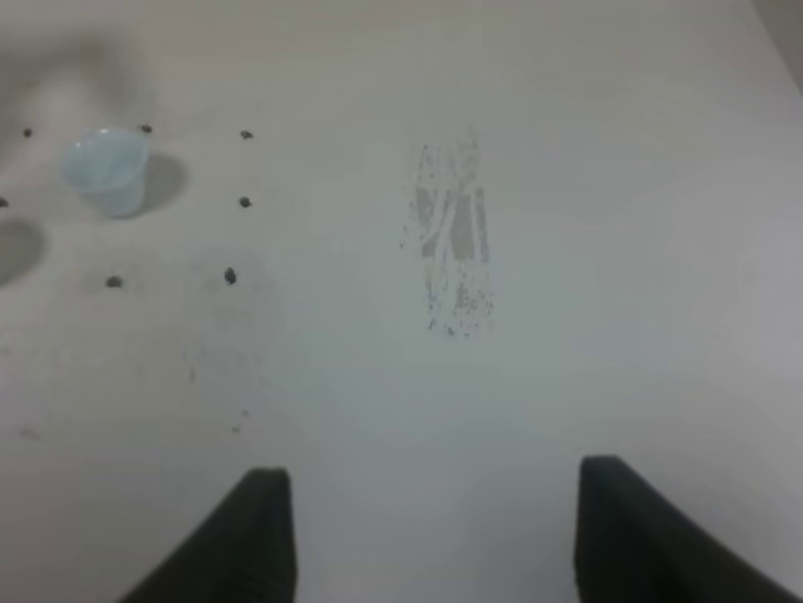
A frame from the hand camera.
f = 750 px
the outer teacup L/R of the gripper = left
the outer teacup forward distance from tips along the gripper's pointing direction = 39.8 centimetres
